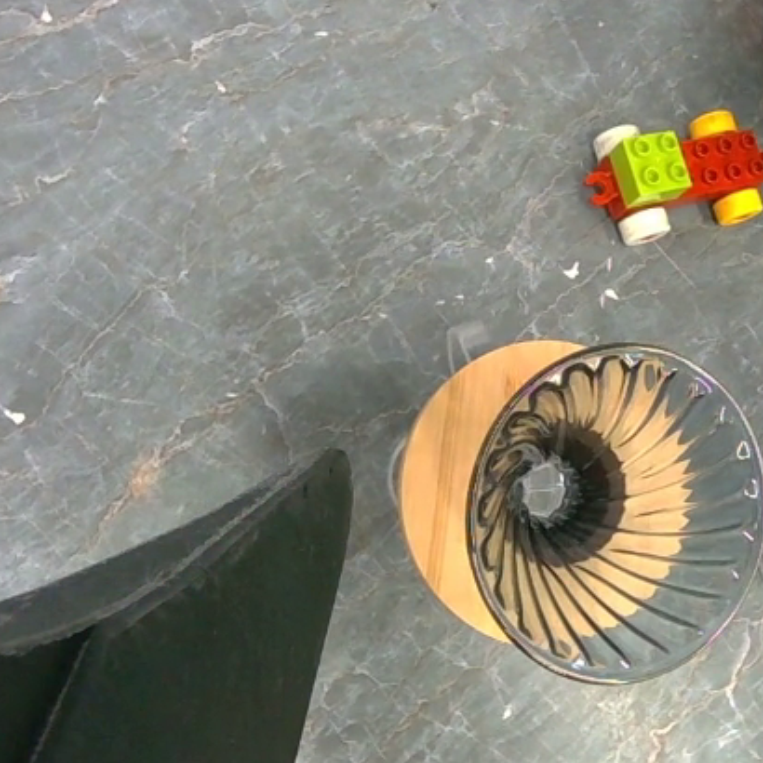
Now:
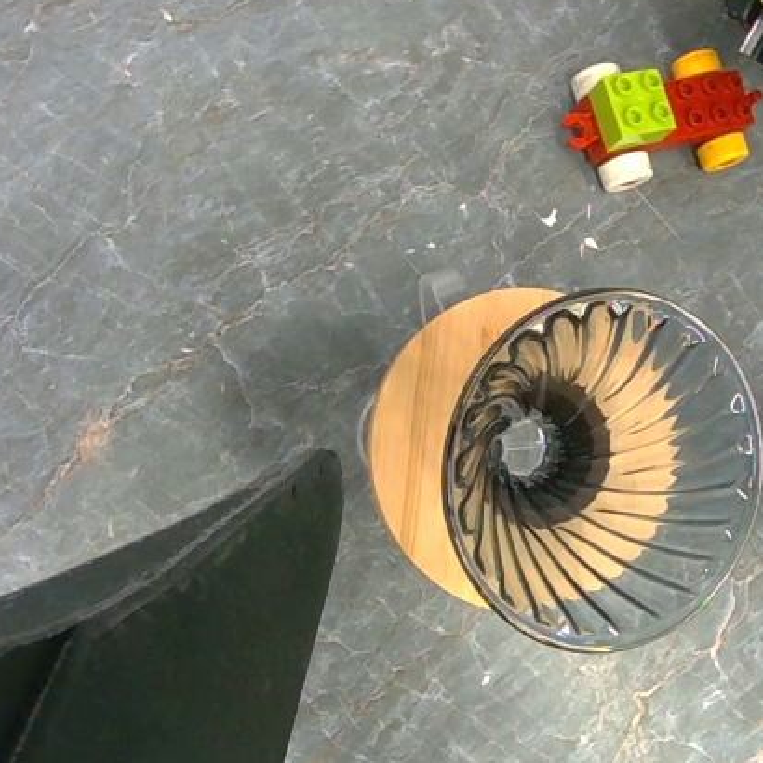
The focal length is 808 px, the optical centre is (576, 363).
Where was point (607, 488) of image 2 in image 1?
[622, 529]
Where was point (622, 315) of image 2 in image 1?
[634, 368]
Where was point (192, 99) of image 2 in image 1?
[241, 163]
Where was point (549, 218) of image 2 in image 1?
[572, 271]
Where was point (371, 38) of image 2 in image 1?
[406, 104]
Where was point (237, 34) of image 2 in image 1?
[283, 102]
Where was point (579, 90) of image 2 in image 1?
[600, 150]
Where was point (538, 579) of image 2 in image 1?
[556, 615]
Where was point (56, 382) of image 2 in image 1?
[112, 424]
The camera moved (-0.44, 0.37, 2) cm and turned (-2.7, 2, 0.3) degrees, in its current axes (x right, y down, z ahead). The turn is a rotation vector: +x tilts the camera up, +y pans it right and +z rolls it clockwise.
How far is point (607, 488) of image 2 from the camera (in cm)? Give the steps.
In image 1: (622, 529)
Lens distortion: small
Corrected for the turn = (622, 529) rotated by (2.7, -2, -0.3) degrees = (594, 489)
Parallax in x = 594 - 607 = -13 px
Pixels from centre = 594 - 576 = 18 px
Depth = (focal length · move right - pixels from centre · move ahead) / parallax = (808 · (-0.44) - 18 · 2) / (-13) = (-355.52 - 36) / (-13) = -391.52 / (-13) = 30.1 cm
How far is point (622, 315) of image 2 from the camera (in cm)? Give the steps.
In image 1: (634, 368)
Lens distortion: small
Corrected for the turn = (634, 368) rotated by (2.7, -2, -0.3) degrees = (606, 330)
Parallax in x = 606 - 622 = -16 px
Pixels from centre = 606 - 576 = 30 px
Depth = (focal length · move right - pixels from centre · move ahead) / parallax = (808 · (-0.44) - 30 · 2) / (-16) = (-355.52 - 60) / (-16) = -415.52 / (-16) = 26.0 cm
